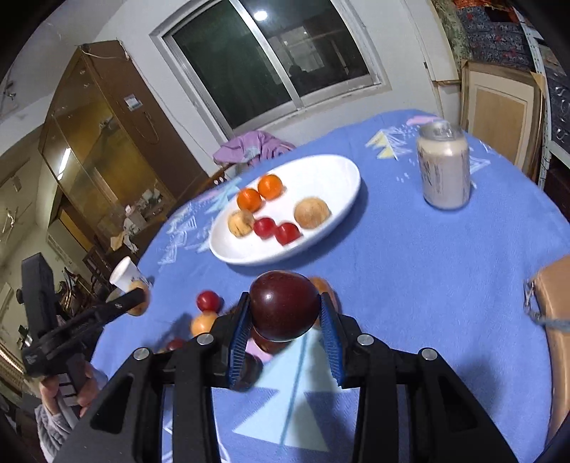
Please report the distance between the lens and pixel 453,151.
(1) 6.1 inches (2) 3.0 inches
1
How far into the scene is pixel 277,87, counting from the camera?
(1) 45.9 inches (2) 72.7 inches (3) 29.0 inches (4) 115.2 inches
1
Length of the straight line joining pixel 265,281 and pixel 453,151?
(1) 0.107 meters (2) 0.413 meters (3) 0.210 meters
3
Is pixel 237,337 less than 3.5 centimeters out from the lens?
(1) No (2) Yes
1
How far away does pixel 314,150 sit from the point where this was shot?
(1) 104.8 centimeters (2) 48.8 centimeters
2
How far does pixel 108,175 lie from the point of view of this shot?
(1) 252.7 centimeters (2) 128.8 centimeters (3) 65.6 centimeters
2
